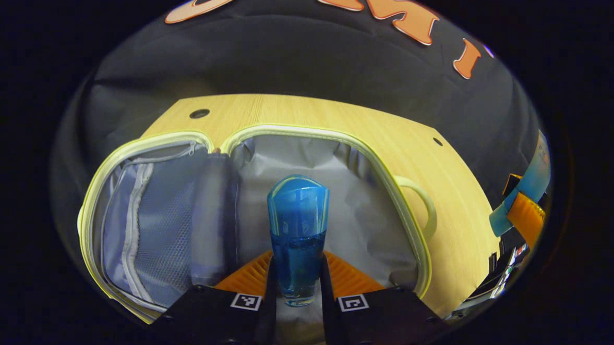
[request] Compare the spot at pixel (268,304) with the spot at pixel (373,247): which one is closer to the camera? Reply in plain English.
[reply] Between the spot at pixel (268,304) and the spot at pixel (373,247), the lens is nearest to the spot at pixel (268,304).
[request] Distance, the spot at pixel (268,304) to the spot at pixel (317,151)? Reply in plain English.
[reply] As the crow flies, the spot at pixel (268,304) to the spot at pixel (317,151) is 0.256 meters.
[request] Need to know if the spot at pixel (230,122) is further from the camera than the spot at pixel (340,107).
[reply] No.
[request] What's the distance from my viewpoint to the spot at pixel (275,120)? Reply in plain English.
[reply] In this image, the depth of the spot at pixel (275,120) is roughly 0.419 meters.
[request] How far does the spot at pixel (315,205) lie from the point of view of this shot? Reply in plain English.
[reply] The distance between the lens and the spot at pixel (315,205) is 0.097 meters.
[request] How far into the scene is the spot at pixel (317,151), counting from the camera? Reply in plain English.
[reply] Measured from the camera, the spot at pixel (317,151) is 0.283 meters away.
